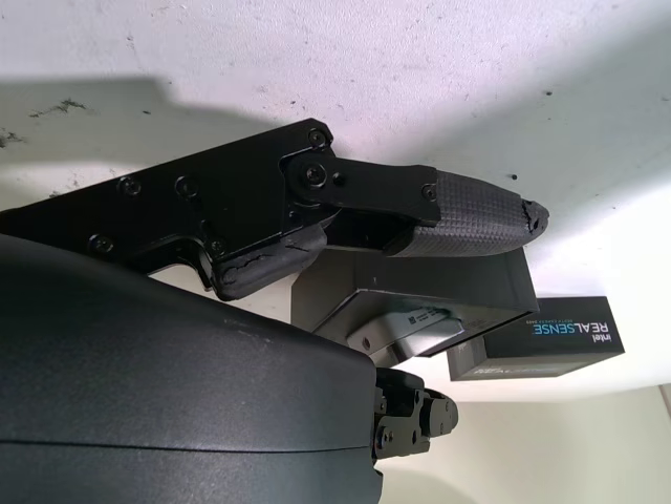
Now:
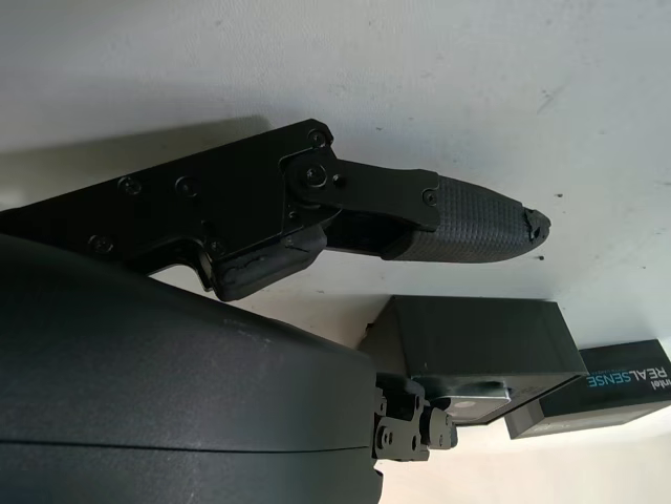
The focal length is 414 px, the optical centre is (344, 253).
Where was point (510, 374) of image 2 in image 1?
[461, 302]
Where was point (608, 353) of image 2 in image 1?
[558, 304]
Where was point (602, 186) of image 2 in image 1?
[598, 95]
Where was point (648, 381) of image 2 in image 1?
[590, 334]
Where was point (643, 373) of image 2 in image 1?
[587, 326]
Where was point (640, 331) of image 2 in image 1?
[592, 285]
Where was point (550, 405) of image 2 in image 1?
[494, 347]
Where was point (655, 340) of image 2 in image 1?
[604, 297]
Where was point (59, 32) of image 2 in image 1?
out of view
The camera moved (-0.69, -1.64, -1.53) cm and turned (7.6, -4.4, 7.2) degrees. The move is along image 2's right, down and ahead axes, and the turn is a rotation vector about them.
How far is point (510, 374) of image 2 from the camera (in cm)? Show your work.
Match in image 1: (461, 302)
Lens distortion: small
Corrected for the turn = (461, 302) rotated by (-7.6, 4.4, -7.2) degrees = (508, 343)
Shift in y = 343 - 374 = -31 px
Pixels from centre = 343 - 253 = 90 px
Depth = (focal length · move down - pixels from centre · move ahead) / shift = (414 · (-1.64) - 90 · (-1.53)) / (-31) = (-678.96 - (-137.7)) / (-31) = -541.26 / (-31) = 17.5 cm
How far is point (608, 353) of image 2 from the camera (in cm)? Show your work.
Match in image 1: (558, 304)
Lens distortion: small
Corrected for the turn = (558, 304) rotated by (-7.6, 4.4, -7.2) degrees = (614, 333)
Shift in y = 333 - 353 = -20 px
Pixels from centre = 333 - 253 = 80 px
Depth = (focal length · move down - pixels from centre · move ahead) / shift = (414 · (-1.64) - 80 · (-1.53)) / (-20) = (-678.96 - (-122.4)) / (-20) = -556.56 / (-20) = 27.8 cm
